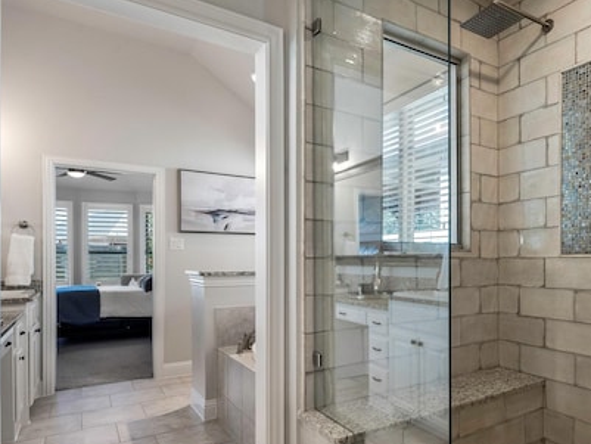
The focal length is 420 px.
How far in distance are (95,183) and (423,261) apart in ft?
28.8

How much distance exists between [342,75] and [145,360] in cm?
465

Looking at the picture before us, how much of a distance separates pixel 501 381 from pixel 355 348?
3.65 feet

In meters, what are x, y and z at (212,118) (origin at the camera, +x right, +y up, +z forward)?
(-0.87, 1.15, 4.95)

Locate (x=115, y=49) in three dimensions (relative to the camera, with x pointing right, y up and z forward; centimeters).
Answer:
(-170, 168, 452)

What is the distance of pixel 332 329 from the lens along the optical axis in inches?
69.2

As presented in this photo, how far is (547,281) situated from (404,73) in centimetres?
148

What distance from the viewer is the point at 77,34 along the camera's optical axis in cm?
437

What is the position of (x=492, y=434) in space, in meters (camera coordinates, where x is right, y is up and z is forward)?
(1.01, -1.09, 1.96)

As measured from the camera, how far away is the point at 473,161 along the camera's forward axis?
7.90 feet

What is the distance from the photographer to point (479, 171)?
7.95ft

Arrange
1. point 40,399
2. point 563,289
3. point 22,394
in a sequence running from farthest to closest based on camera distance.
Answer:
point 40,399, point 22,394, point 563,289

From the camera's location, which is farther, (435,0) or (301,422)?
(301,422)

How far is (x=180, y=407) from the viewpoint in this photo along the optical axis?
3.67 m

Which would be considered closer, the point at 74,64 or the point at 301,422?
the point at 301,422

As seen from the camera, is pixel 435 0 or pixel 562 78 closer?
pixel 435 0

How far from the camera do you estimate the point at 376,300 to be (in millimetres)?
1524

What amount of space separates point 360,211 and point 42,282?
366 cm

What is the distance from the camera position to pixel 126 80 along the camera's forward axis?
4565 mm

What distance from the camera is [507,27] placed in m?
2.28

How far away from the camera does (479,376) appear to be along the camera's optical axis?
225cm

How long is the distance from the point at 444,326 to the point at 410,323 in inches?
6.4

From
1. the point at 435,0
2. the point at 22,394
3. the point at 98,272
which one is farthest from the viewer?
the point at 98,272
